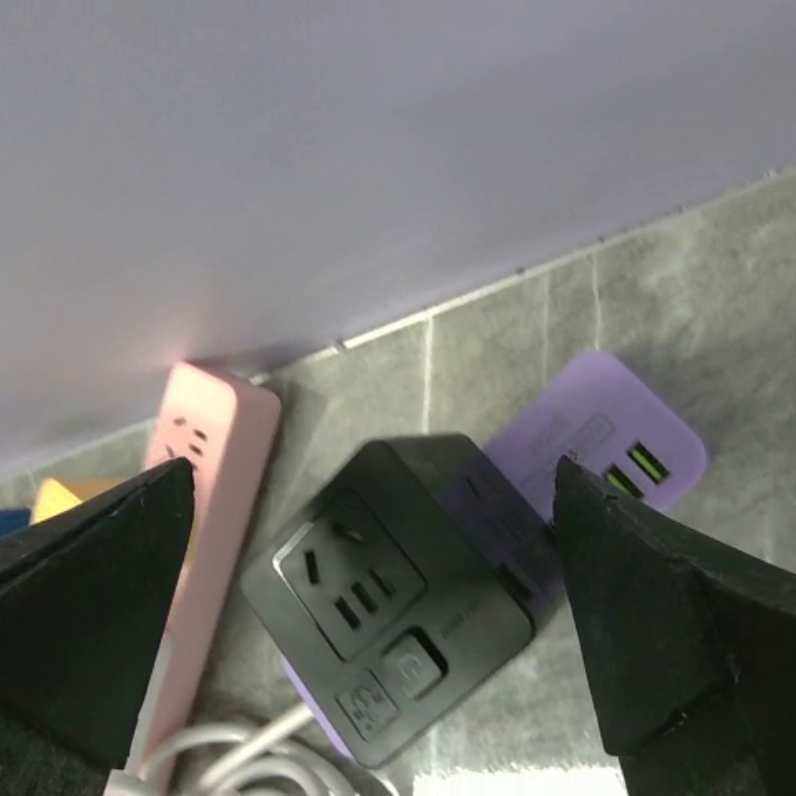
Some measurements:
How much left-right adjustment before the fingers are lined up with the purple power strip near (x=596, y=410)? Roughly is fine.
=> Just about 6 cm to the right.
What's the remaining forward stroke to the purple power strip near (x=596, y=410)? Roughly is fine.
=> 4 cm.
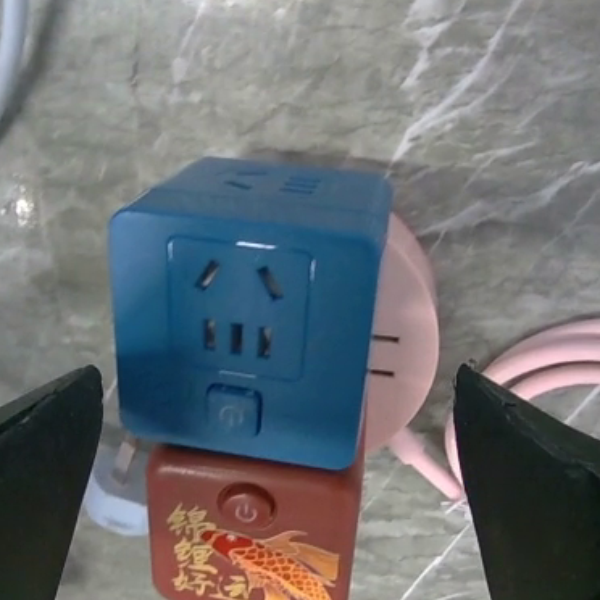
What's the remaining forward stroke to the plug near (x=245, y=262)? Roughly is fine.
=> 1 cm.
